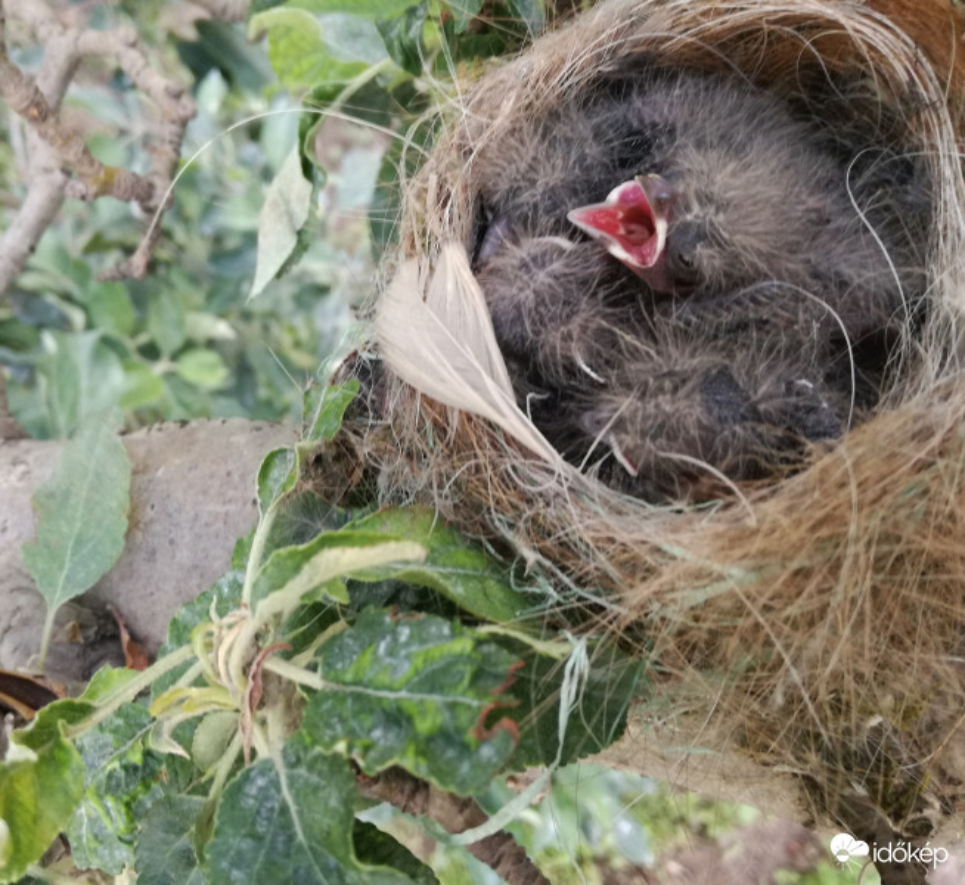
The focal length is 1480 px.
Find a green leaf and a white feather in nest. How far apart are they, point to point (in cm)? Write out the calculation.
Green leaf: pixel (415, 699), depth ≈ 18.2 cm
White feather in nest: pixel (452, 344), depth ≈ 21.3 cm
Gap across the image ≈ 4.6 cm
Depth gap = 21.3 - 18.2 = 3.1 cm
Distance = √(gap across the image² + depth gap²) = √(4.6² + 3.1²) = 5.5 cm
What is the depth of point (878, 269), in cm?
22.1
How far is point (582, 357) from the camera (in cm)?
22.8
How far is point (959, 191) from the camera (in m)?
0.210
